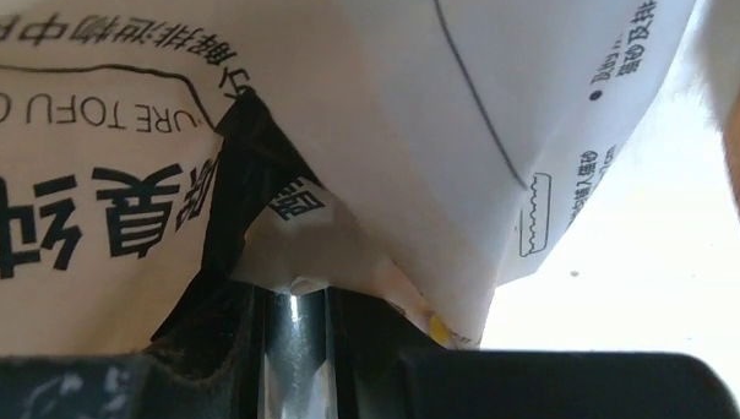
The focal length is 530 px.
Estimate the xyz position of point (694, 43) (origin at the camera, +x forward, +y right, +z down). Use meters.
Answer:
(0.124, 0.073, -0.038)

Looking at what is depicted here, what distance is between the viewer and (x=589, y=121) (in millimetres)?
142

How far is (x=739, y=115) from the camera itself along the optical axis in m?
0.124

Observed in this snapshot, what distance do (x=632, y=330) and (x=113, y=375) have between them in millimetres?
188

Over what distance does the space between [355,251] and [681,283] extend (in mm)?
110

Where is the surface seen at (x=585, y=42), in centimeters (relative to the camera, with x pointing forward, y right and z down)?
(12.8, 5.1, -4.0)

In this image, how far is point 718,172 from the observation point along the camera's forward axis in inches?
5.56

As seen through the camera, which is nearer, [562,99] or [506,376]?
[506,376]

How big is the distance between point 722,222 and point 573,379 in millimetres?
141

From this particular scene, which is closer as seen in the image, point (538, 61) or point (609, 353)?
point (609, 353)

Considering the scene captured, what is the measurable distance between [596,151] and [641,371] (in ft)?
0.398

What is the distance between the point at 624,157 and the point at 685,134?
0.049 ft

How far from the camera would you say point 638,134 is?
0.141 meters

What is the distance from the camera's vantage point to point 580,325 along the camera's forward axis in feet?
0.634

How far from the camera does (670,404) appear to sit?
35mm

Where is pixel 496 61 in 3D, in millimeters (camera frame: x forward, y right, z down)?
(129, 30, -36)

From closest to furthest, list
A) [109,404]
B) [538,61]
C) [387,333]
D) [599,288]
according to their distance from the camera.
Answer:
[109,404] < [387,333] < [538,61] < [599,288]

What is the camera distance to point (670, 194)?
0.149 meters

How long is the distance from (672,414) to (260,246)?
9.3 centimetres

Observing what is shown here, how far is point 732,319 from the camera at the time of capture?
170mm

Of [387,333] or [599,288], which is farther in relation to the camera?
[599,288]

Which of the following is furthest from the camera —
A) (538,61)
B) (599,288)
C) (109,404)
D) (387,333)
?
(599,288)

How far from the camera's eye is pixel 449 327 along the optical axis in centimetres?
11.8
